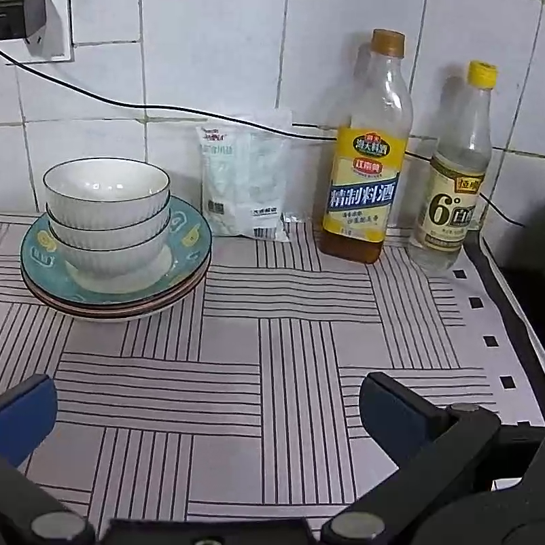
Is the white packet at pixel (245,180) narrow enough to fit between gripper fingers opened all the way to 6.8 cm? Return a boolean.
False
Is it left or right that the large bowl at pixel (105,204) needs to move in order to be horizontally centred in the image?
Right
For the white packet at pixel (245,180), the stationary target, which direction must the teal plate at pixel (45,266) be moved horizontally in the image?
Right
